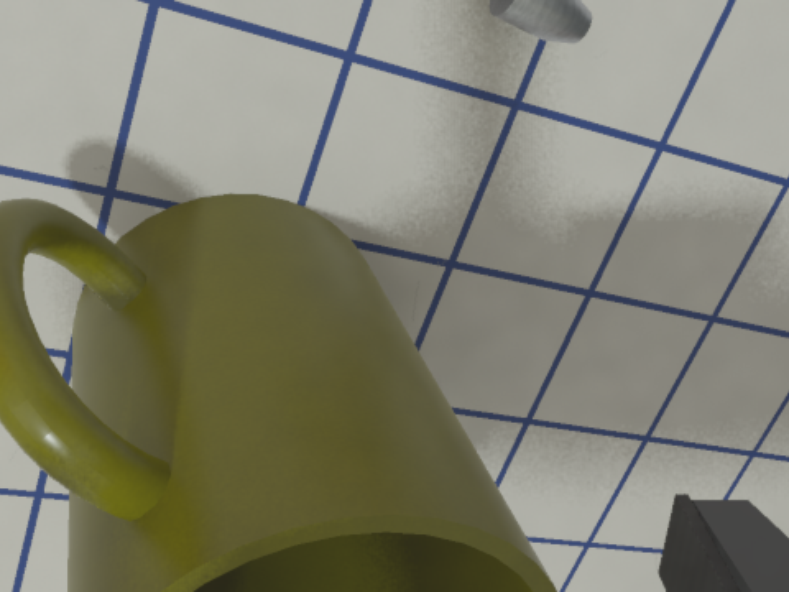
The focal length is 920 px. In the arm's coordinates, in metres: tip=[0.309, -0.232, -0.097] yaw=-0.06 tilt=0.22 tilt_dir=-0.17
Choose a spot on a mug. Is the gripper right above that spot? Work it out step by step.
Mug: at (232, 408)
Going straight down, the gripper lands at: (323, 527)
Offset right in the image ≈ -0.008 m
Offset up in the image ≈ 0.000 m
Image right, in the arm's axes = (cos(yaw), sin(yaw)) = (cos(-0.06), sin(-0.06)) = (0.998, -0.060)
Image up, in the arm's axes = (-sin(yaw), cos(yaw)) = (0.060, 0.998)
Move = offset right * image right + offset up * image up = -0.008 * (0.998, -0.060) + 0.000 * (0.060, 0.998) = (-0.008, 0.000) m
Goal = tip + move = (0.309, -0.232) + (-0.008, 0.000) = (0.301, -0.232) m
Distance to move = sqrt((-0.008)^2 + 0.000^2) = 0.008 m
Lined up (within 0.02 m)? 0.008 < 0.02, so yes
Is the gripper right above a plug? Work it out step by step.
Plug: at (546, 18)
Going straight down, the gripper lands at: (323, 527)
Offset right in the image ≈ 0.071 m
Offset up in the image ≈ 0.039 m
Image right, in the arm's axes = (cos(yaw), sin(yaw)) = (cos(-0.06), sin(-0.06)) = (0.998, -0.060)
Image up, in the arm's axes = (-sin(yaw), cos(yaw)) = (0.060, 0.998)
Move = offset right * image right + offset up * image up = 0.071 * (0.998, -0.060) + 0.039 * (0.060, 0.998) = (0.073, 0.035) m
Goal = tip + move = (0.309, -0.232) + (0.073, 0.035) = (0.382, -0.197) m
Distance to move = sqrt(0.073^2 + 0.035^2) = 0.081 m
Lined up (within 0.02 m)? 0.081 >= 0.02, so no
